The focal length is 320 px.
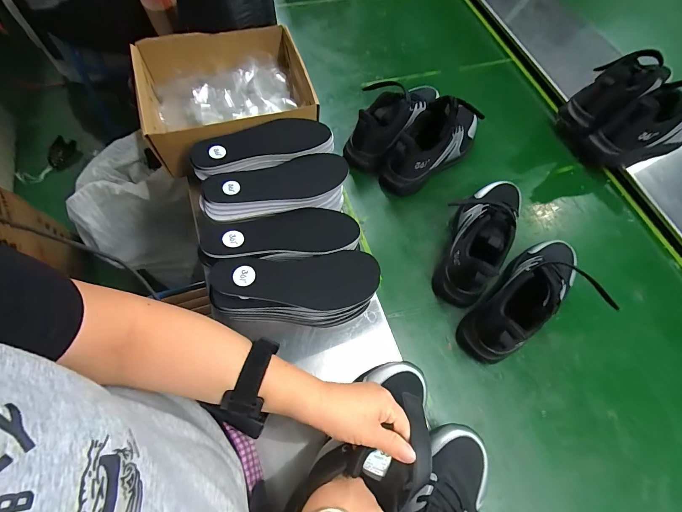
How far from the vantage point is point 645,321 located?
52.9 cm

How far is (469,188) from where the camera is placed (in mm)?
616

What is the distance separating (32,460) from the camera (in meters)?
0.143

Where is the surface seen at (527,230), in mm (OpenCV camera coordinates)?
(336, -45, 583)

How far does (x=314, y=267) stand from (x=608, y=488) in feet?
1.567

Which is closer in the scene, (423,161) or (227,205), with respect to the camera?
(227,205)

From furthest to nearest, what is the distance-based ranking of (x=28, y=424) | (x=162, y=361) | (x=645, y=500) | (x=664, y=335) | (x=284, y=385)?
(x=664, y=335), (x=645, y=500), (x=284, y=385), (x=162, y=361), (x=28, y=424)

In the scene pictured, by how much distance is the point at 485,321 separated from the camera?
0.451 metres

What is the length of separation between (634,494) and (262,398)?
498 mm

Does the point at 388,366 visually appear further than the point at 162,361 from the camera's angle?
Yes

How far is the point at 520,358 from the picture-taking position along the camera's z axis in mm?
496

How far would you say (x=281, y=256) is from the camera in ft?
1.403

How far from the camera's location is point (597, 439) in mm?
445

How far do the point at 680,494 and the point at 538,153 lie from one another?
578 millimetres

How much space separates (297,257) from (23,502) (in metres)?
0.322

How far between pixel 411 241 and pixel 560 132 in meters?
0.465

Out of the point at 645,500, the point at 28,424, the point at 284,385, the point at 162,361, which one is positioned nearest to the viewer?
the point at 28,424

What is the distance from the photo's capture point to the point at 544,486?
420mm

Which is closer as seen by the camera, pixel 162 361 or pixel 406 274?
pixel 162 361

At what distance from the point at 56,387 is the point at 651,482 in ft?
2.139

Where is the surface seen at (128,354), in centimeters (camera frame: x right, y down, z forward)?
(-16.8, 7.8, 25.5)

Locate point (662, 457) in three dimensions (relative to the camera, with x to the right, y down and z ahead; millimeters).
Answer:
(437, 274, 440)

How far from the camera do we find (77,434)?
0.161 metres
